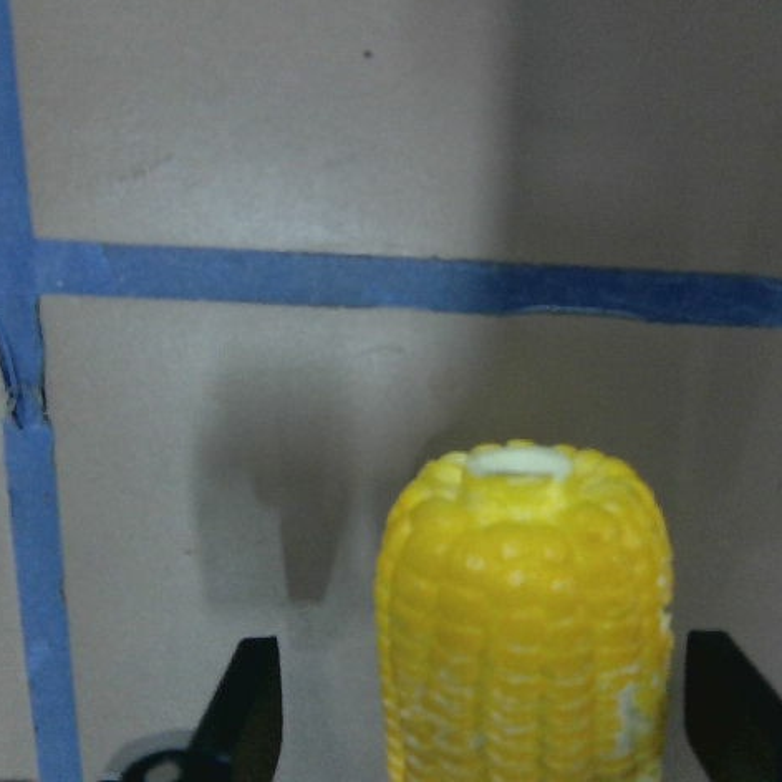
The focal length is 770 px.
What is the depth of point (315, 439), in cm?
15.2
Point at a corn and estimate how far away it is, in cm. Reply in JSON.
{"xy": [522, 590], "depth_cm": 11.2}
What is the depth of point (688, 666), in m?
0.147
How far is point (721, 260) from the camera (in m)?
0.142
